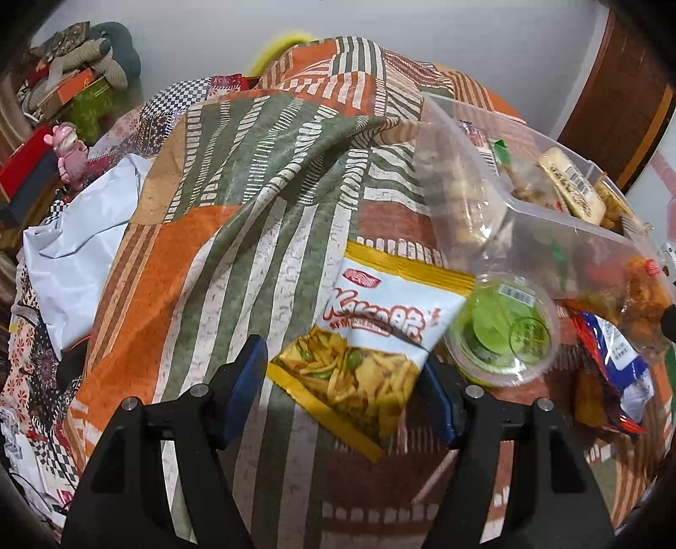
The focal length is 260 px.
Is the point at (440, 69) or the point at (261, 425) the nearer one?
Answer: That would be the point at (261, 425).
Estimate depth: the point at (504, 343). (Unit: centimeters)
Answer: The camera is 8.9 cm from the point at (504, 343).
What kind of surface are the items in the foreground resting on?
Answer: A patterned, striped patchwork-style cloth
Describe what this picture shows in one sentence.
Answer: A black two-fingered gripper is at a white and yellow snack packet on a patterned cloth, with a round green-topped container, other packets and a clear plastic bin of food items nearby.
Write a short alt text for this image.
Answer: Gripper reaching for a snack packet beside a clear bin of packaged food.
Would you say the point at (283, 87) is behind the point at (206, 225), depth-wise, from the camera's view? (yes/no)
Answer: yes
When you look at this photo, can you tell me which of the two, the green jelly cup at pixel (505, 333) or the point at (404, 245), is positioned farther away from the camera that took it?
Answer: The farther one is the point at (404, 245).
